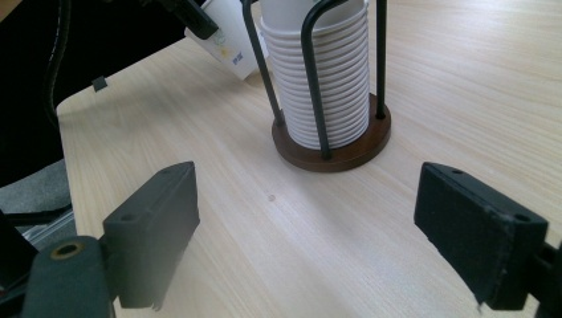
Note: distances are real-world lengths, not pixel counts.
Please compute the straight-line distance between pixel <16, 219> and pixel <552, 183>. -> 148.8cm
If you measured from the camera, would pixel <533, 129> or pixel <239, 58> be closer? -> pixel <533, 129>
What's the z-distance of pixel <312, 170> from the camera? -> 23.6cm
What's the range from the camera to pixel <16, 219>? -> 107.8cm
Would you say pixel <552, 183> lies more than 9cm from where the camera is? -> yes
